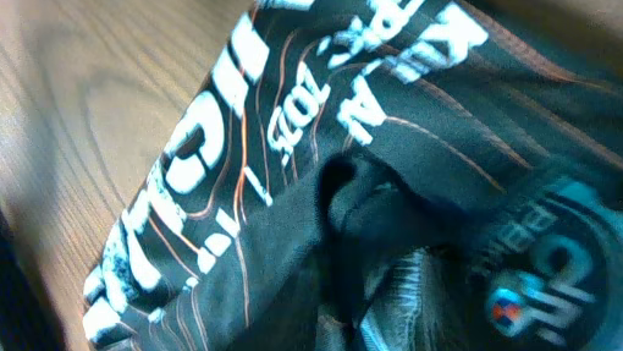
**Question:** Is the round light-blue logo located at [549, 268] left or right of the gripper, and by how much? Tell me briefly.
**Answer:** 3.8 centimeters to the right, roughly.

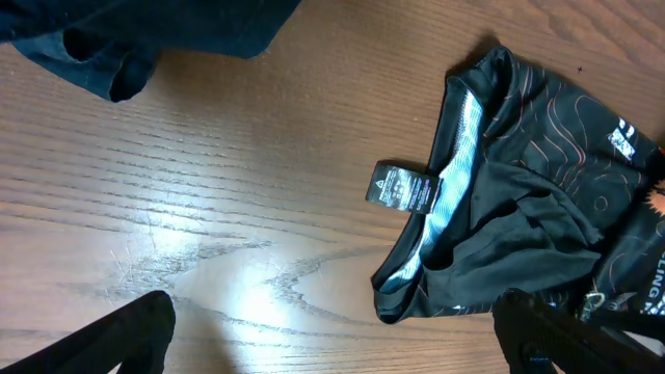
**Question:** Is the black label left or right of the gripper, and by how much? Tell me briefly.
**Answer:** 4.9 centimeters to the right, roughly.

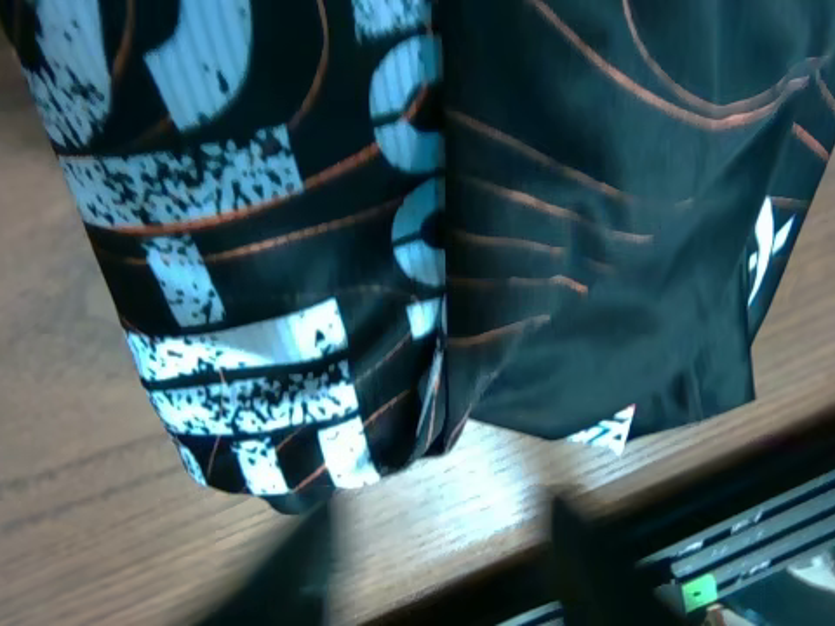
**Question:** Is the black rail located at [821, 522] left or right of the gripper, and by how much? Tell me briefly.
**Answer:** 15.9 centimeters to the right, roughly.

